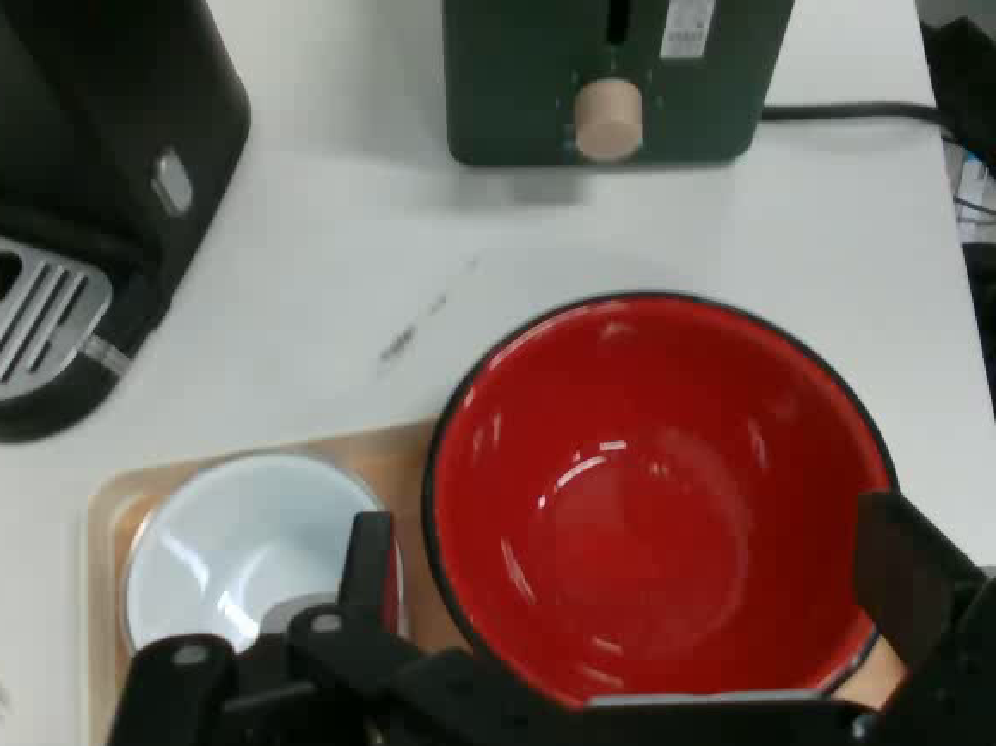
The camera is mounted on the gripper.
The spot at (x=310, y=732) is 26 cm above the table.
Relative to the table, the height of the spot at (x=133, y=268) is 3 cm.
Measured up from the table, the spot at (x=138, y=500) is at 0 cm.
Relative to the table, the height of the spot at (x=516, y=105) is 5 cm.
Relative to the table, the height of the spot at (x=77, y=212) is 4 cm.
